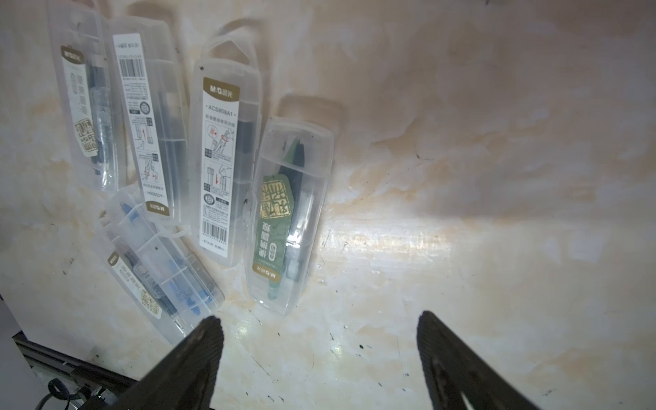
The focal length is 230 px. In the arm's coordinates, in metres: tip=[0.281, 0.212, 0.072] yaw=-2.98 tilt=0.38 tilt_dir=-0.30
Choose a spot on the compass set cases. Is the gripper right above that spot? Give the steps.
Compass set cases: at (248, 199)
Spot straight below the gripper: (354, 251)
Gap right in the image ≈ -0.066 m
Gap up in the image ≈ 0.032 m
Image right, in the arm's axes = (cos(yaw), sin(yaw)) = (cos(-2.98), sin(-2.98)) = (-0.987, -0.161)
Image up, in the arm's axes = (-sin(yaw), cos(yaw)) = (0.161, -0.987)
Move = gap right * image right + gap up * image up = -0.066 * (-0.987, -0.161) + 0.032 * (0.161, -0.987) = (0.070, -0.021) m
Target = tip + move = (0.281, 0.212) + (0.070, -0.021) = (0.351, 0.191) m
Distance to move = sqrt(0.070^2 + (-0.021)^2) = 0.073 m
Lined up (within 0.02 m)? 0.073 >= 0.02, so no
